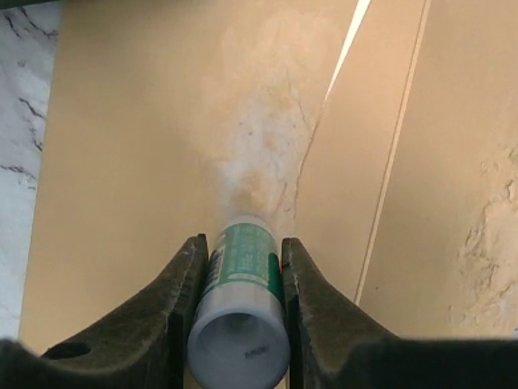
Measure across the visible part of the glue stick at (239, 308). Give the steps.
Real size: about 1.7 cm
Endpoints: (198, 308), (282, 308)
Size in pixels = 282 - 198 = 84 px
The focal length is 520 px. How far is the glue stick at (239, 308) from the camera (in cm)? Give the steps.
Depth = focal length * real size / size in pixels = 520 * 1.7 / 84 = 10.5 cm
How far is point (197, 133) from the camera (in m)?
0.17
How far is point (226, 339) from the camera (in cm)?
10.5
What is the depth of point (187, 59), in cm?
16.2
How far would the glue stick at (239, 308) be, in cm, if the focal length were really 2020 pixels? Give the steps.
Depth = focal length * real size / size in pixels = 2020 * 1.7 / 84 = 40.9 cm
